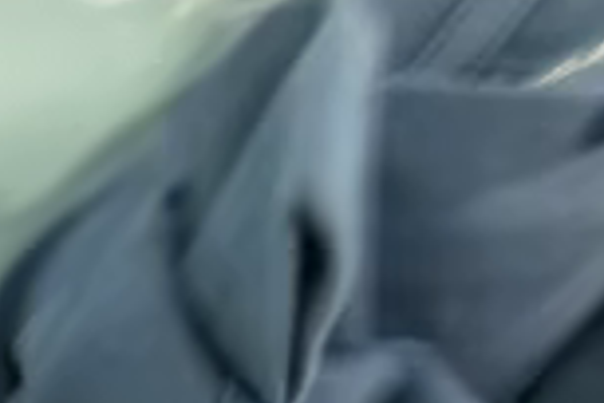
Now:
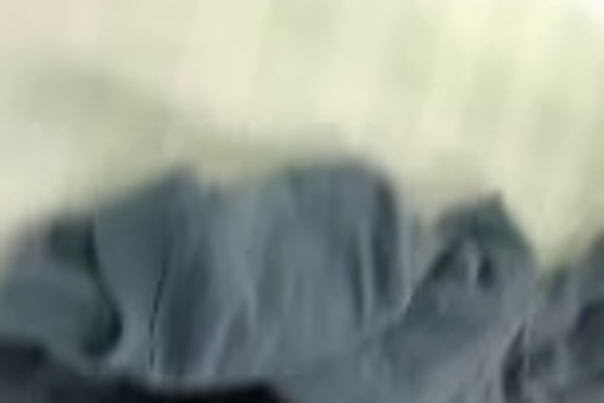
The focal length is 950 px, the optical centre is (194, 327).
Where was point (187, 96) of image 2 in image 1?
out of view
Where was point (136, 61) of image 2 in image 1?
out of view
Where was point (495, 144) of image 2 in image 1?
out of view
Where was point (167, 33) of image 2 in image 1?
out of view
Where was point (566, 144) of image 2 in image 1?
out of view
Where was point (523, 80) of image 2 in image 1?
out of view
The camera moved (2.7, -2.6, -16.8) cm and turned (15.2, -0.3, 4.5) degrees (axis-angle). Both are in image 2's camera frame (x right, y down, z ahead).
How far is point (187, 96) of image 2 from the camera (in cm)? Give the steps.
Match in image 1: out of view, so can't triangulate
Estimated depth ≈ 34.6 cm
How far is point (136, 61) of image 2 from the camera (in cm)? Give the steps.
Match in image 1: out of view, so can't triangulate
Estimated depth ≈ 32.7 cm
